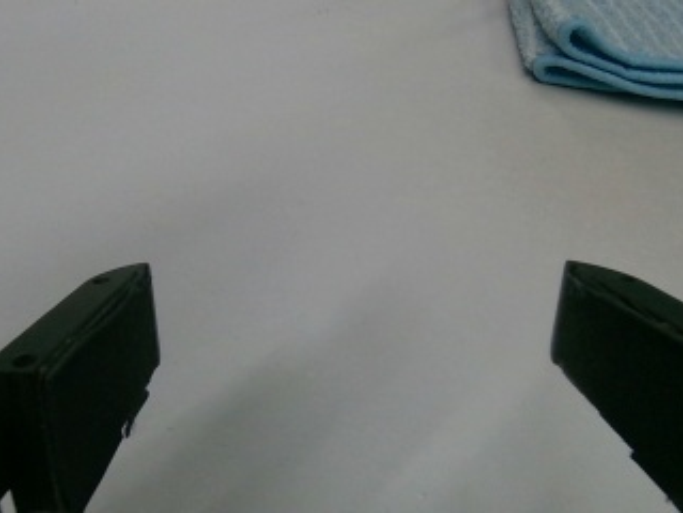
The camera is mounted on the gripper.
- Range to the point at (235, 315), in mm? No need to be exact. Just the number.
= 153
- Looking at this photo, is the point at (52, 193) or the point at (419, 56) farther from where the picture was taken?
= point at (419, 56)
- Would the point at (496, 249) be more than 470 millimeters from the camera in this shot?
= No
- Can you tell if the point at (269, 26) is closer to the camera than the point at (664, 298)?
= No
